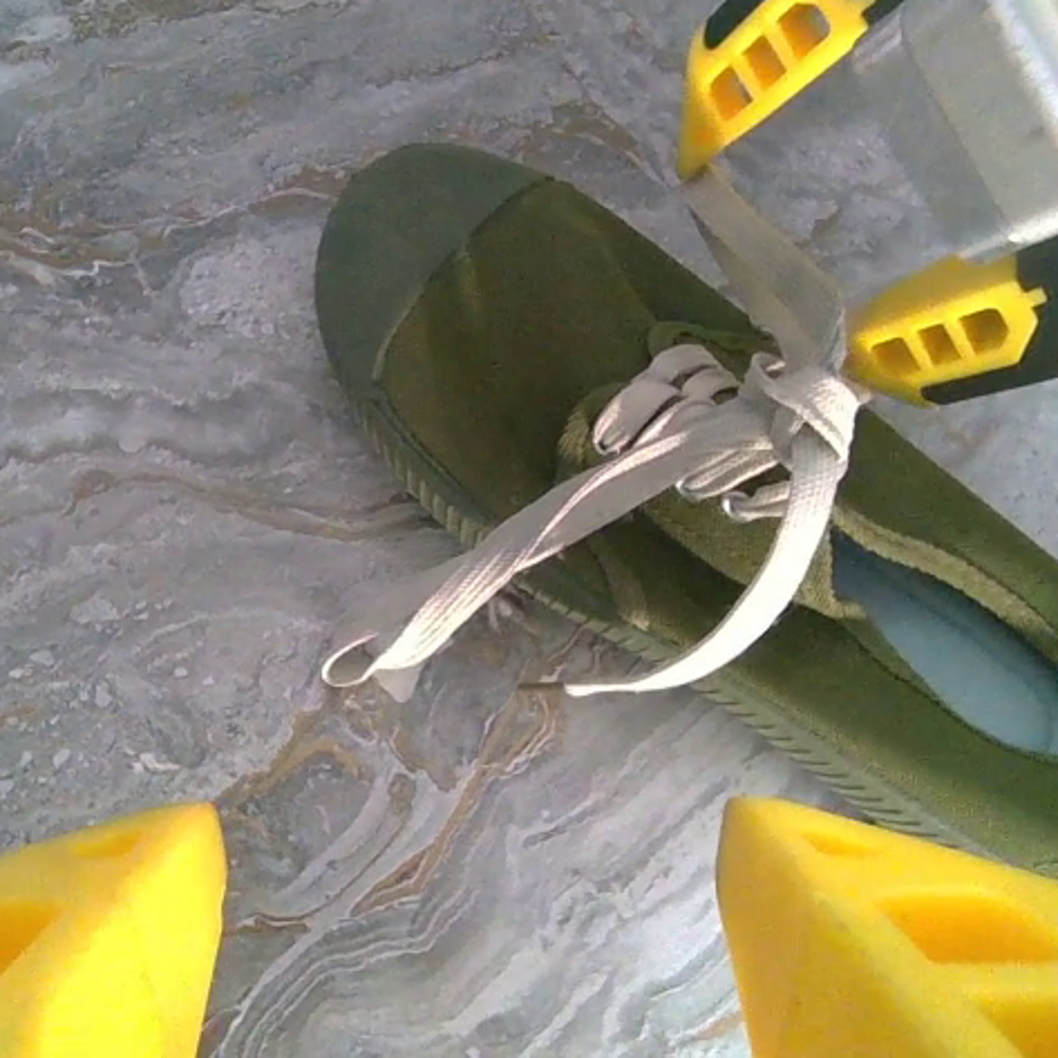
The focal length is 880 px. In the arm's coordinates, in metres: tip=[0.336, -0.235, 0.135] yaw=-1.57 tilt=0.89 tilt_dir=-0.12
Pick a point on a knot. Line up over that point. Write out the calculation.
Knot: pixel (799, 405)
Where the gripper would land: (394, 895)
Offset right in the picture: about 0.067 m
Offset up in the picture: about 0.082 m
Picture right, in the arm's axes = (cos(yaw), sin(yaw)) = (cos(-1.57), sin(-1.57)) = (0.001, -1.000)
Picture up, in the arm's axes = (-sin(yaw), cos(yaw)) = (1.000, 0.001)
Move = offset right * picture right + offset up * picture up = 0.067 * (0.001, -1.000) + 0.082 * (1.000, 0.001) = (0.082, -0.067) m
New position = tip + move = (0.336, -0.235) + (0.082, -0.067) = (0.418, -0.302) m
Length of the move = sqrt(0.082^2 + (-0.067)^2) = 0.106 m
Already lined up (within 0.02 m)? 0.106 >= 0.02, so no
